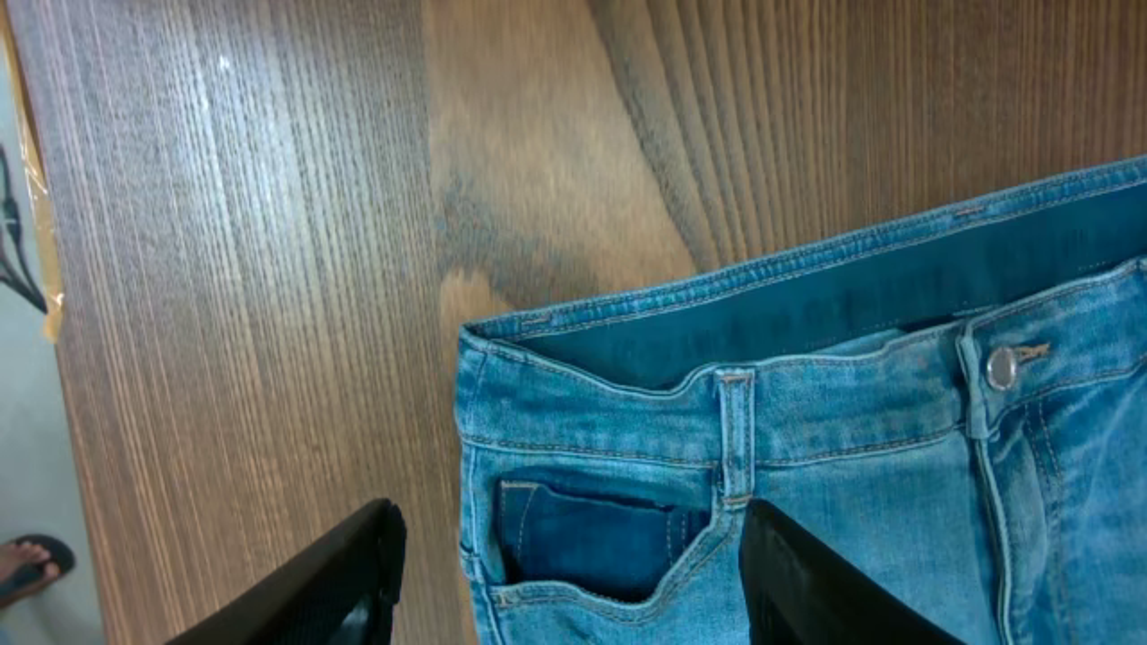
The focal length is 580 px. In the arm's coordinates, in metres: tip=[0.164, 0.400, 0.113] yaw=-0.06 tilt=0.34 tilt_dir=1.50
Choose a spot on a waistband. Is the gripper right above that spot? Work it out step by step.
Waistband: pixel (592, 373)
Spot straight below the gripper: (570, 384)
Gap right in the picture: about 0.008 m
Gap up in the picture: about 0.003 m
Picture right, in the arm's axes = (cos(yaw), sin(yaw)) = (cos(-0.06), sin(-0.06)) = (0.998, -0.060)
Picture up, in the arm's axes = (-sin(yaw), cos(yaw)) = (0.060, 0.998)
Move = gap right * picture right + gap up * picture up = 0.008 * (0.998, -0.060) + 0.003 * (0.060, 0.998) = (0.008, 0.003) m
New position = tip + move = (0.164, 0.400) + (0.008, 0.003) = (0.172, 0.403) m
Distance to move = sqrt(0.008^2 + 0.003^2) = 0.009 m
Lined up (within 0.02 m)? 0.009 < 0.02, so yes
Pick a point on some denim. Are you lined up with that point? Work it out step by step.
Denim: pixel (775, 378)
Spot straight below the gripper: (570, 384)
Gap right in the picture: about 0.073 m
Gap up in the picture: about 0.002 m
Picture right, in the arm's axes = (cos(yaw), sin(yaw)) = (cos(-0.06), sin(-0.06)) = (0.998, -0.060)
Picture up, in the arm's axes = (-sin(yaw), cos(yaw)) = (0.060, 0.998)
Move = gap right * picture right + gap up * picture up = 0.073 * (0.998, -0.060) + 0.002 * (0.060, 0.998) = (0.073, -0.002) m
New position = tip + move = (0.164, 0.400) + (0.073, -0.002) = (0.237, 0.398) m
Distance to move = sqrt(0.073^2 + (-0.002)^2) = 0.073 m
Lined up (within 0.02 m)? 0.073 >= 0.02, so no
